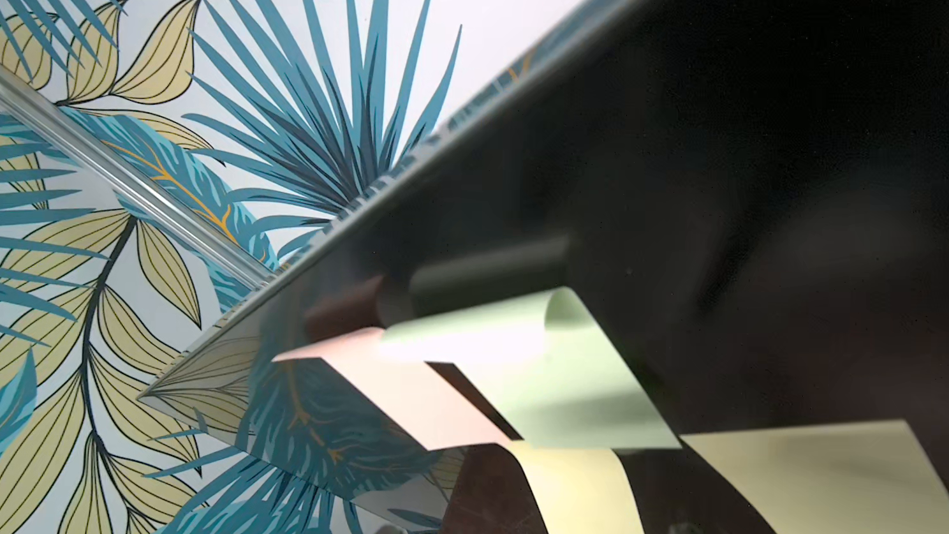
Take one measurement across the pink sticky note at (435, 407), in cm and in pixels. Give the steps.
True size ~ 7.4 cm
Edges: (321, 341), (498, 443)
Size in pixels = sqrt((498 - 321)**2 + (443 - 341)**2) = 204 px
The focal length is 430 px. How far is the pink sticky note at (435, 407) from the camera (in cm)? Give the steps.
Depth = focal length * true size / size in pixels = 430 * 7.4 / 204 = 15.6 cm
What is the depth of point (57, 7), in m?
0.506
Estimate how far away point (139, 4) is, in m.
0.480
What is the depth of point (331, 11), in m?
0.431
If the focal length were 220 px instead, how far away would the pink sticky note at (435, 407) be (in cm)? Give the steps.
Depth = focal length * true size / size in pixels = 220 * 7.4 / 204 = 8.0 cm
